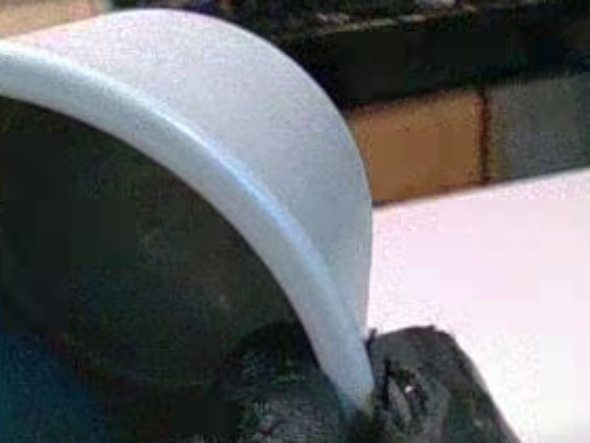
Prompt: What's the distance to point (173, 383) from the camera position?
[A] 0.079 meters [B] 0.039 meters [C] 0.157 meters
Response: [C] 0.157 meters

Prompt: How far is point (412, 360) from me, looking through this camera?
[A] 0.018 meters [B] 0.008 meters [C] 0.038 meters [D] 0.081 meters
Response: [D] 0.081 meters

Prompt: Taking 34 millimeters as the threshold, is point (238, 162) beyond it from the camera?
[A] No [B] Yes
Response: [B] Yes

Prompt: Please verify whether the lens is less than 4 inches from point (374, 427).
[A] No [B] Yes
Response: [B] Yes

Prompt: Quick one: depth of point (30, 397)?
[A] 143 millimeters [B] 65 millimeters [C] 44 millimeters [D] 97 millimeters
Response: [A] 143 millimeters

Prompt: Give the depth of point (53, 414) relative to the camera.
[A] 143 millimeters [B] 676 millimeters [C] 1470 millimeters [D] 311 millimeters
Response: [A] 143 millimeters

